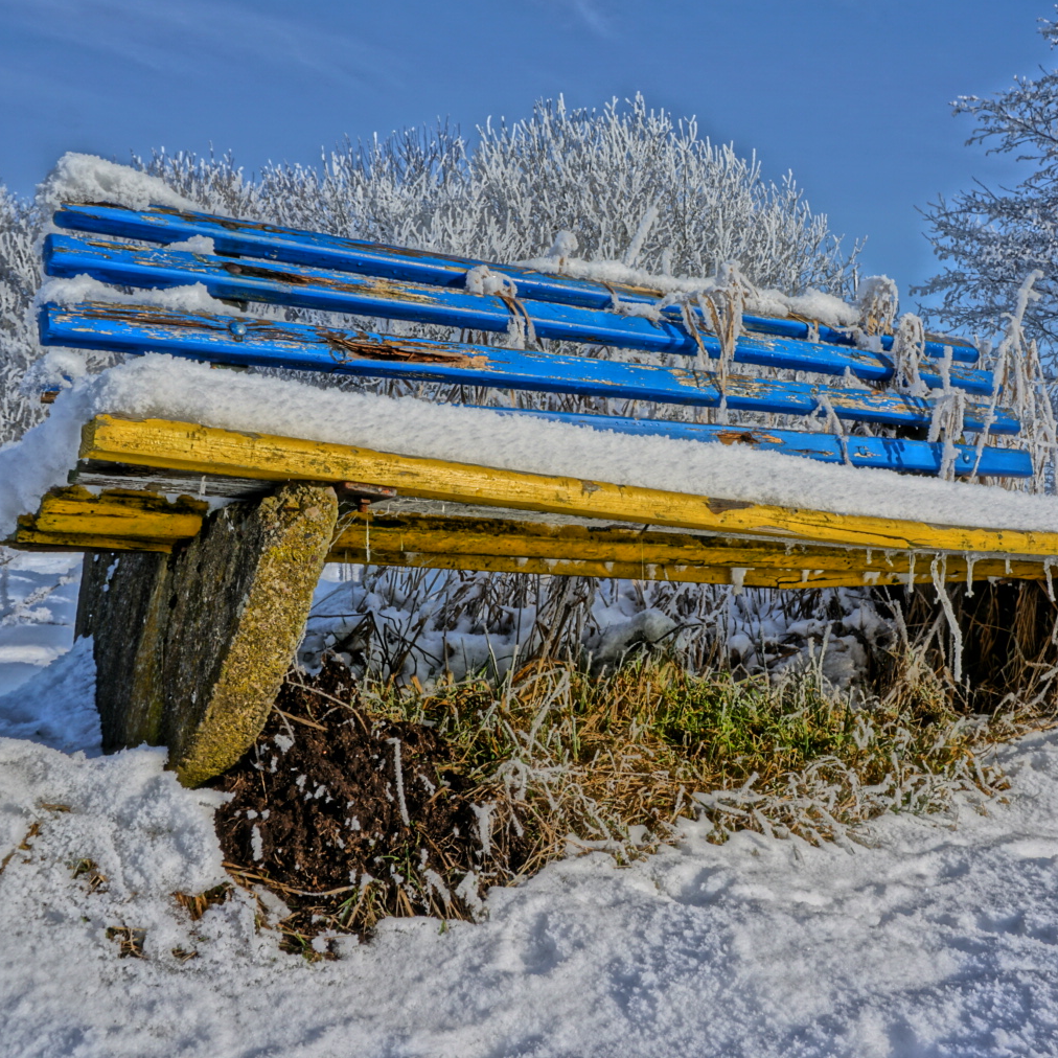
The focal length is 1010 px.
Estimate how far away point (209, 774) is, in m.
1.250
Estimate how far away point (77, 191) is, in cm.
166.2
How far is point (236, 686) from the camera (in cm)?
117.1
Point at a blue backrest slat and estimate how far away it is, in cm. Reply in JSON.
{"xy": [465, 364], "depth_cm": 171.8}
